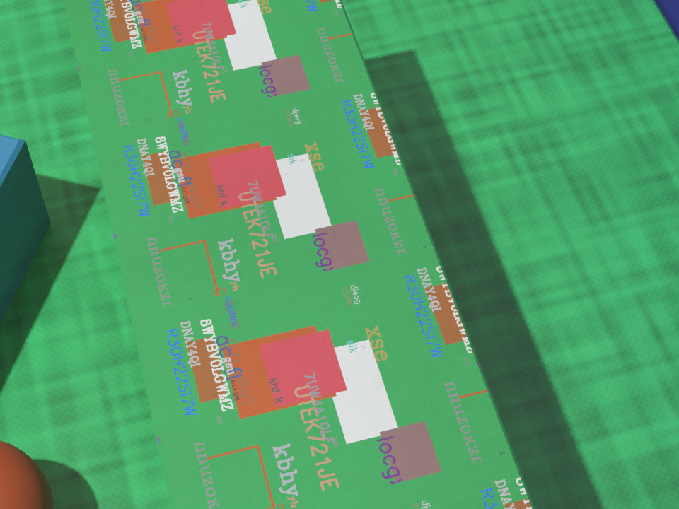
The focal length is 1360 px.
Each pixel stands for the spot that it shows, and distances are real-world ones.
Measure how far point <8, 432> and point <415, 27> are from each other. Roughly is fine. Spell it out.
Two hundred one millimetres
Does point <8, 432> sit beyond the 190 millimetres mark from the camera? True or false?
True
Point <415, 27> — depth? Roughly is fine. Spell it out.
Four hundred eighty-one millimetres
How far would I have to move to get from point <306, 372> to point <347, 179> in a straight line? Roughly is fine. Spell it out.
Fifty-eight millimetres
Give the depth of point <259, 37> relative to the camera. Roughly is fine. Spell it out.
Three hundred seventy-nine millimetres
